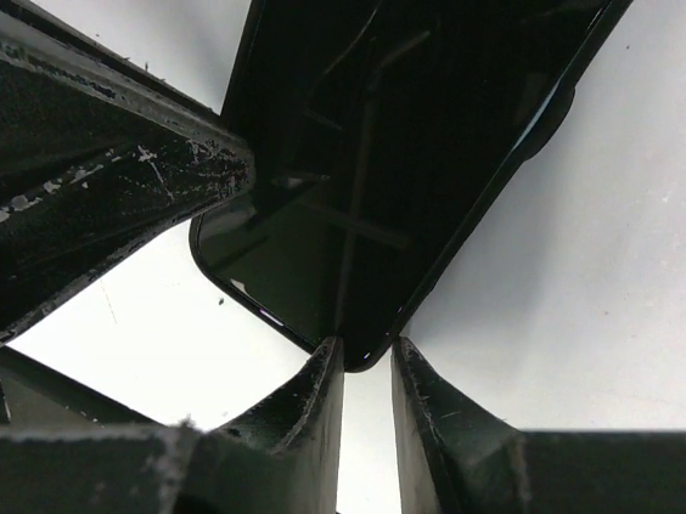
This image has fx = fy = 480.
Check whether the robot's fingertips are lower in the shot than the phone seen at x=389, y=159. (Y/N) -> Y.
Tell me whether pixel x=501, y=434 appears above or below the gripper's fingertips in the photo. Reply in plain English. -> Pixel x=501, y=434 appears below the gripper's fingertips in the photo.
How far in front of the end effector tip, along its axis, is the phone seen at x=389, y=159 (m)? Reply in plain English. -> Ignoring sideways offset, the phone seen at x=389, y=159 is ahead of the fingertips along the gripper's pointing direction by 0.022 m.
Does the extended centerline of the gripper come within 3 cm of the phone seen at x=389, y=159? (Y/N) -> N
